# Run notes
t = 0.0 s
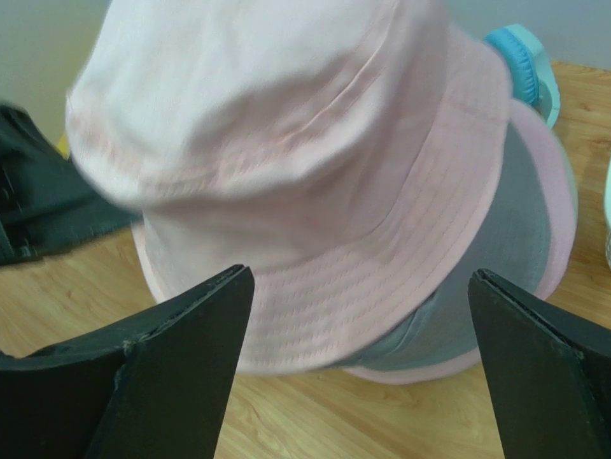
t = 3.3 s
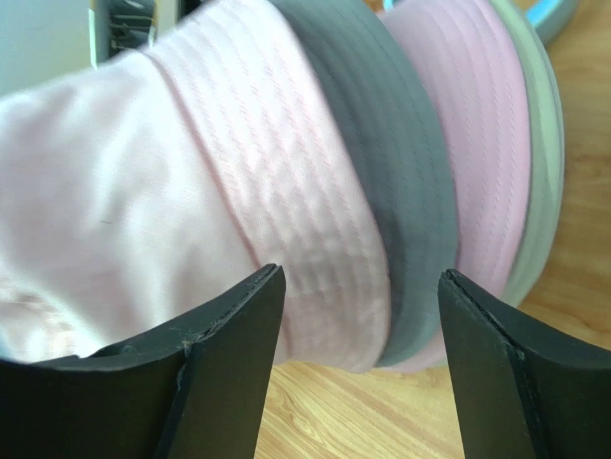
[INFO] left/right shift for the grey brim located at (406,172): Right: 21 millimetres
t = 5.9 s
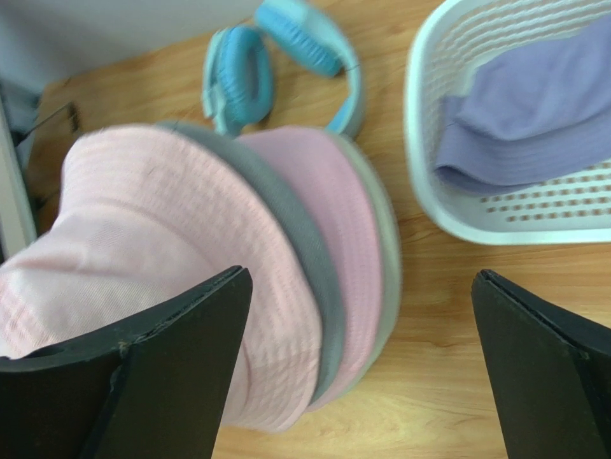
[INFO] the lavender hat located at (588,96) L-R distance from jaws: Right: 186 millimetres
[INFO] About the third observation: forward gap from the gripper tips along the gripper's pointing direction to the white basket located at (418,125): 217 millimetres
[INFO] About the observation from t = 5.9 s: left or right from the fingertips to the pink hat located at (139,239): Left
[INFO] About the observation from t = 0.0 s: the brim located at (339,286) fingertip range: 47 millimetres
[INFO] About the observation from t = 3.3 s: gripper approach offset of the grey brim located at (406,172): 47 millimetres
